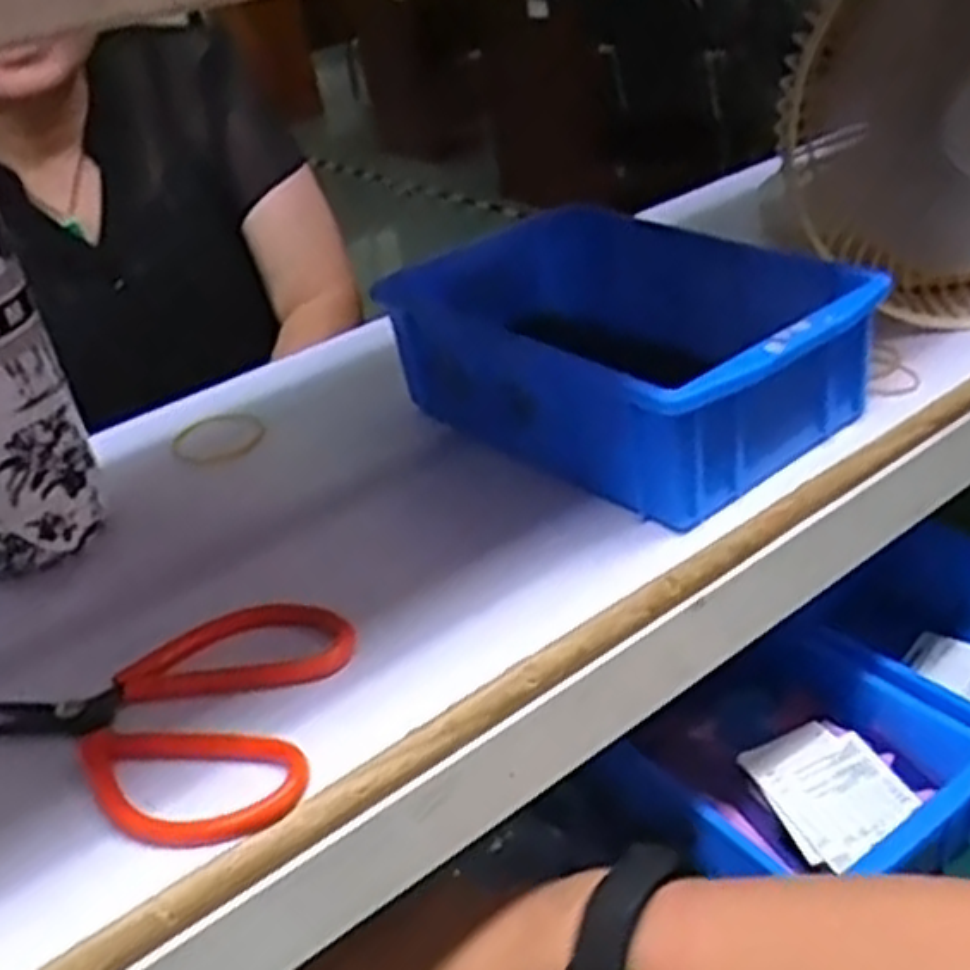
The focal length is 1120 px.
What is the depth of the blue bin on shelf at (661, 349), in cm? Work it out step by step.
Edge pixels: (371, 293), (864, 404)
Actual size ≈ 22.4 cm
Size in the image = √((864 − 371)² + (404 − 293)²) = 505 px
Distance = focal length × actual size ÷ size in the image = 1120 × 22.4 ÷ 505 = 49.7 cm
